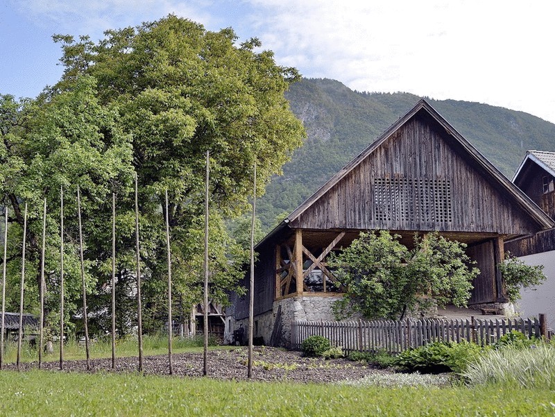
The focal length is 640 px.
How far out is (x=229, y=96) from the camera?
1087 inches

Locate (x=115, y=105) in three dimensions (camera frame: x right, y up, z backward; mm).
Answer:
(-6792, 4305, -26891)

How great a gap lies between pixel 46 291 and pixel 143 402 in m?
17.1

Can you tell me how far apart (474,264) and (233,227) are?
27479 millimetres

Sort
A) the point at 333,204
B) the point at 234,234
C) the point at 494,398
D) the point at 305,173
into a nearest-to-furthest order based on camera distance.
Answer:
the point at 494,398, the point at 333,204, the point at 234,234, the point at 305,173

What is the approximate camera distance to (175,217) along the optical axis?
29.7 meters

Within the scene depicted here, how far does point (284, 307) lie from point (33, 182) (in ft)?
35.8

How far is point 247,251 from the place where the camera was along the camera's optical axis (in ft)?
98.7

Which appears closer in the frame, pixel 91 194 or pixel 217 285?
pixel 91 194

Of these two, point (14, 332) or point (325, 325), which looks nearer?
point (325, 325)

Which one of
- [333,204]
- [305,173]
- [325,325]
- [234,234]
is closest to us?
[325,325]

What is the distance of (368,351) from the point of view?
63.3ft

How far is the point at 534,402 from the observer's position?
7672mm

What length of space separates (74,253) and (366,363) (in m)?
12.5

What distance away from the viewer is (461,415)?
7078 mm

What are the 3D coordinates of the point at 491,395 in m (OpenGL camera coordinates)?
(2.90, -2.53, -8.70)

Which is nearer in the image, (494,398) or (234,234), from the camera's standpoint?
(494,398)

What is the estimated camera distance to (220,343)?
4081 cm

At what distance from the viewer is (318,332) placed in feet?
73.4

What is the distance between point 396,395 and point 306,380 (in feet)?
14.0

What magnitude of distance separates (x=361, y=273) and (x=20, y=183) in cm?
1311

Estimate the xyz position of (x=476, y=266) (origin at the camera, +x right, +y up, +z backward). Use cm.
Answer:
(908, -265, -2919)

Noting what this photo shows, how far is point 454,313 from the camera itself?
27516 millimetres
